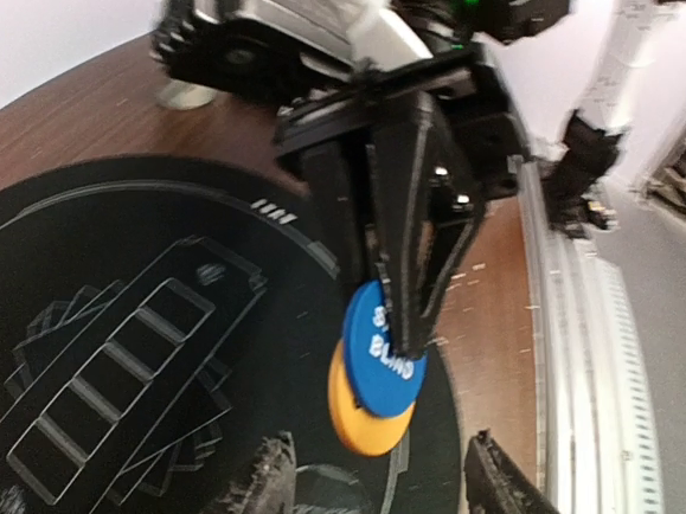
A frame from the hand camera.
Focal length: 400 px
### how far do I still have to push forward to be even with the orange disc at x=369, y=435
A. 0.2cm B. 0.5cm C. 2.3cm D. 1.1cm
C.

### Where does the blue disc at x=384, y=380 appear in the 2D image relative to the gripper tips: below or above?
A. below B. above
B.

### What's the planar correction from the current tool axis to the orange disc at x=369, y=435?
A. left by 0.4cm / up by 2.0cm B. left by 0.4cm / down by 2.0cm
B.

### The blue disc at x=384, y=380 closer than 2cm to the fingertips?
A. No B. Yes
A.

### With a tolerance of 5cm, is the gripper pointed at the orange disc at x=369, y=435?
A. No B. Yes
B.

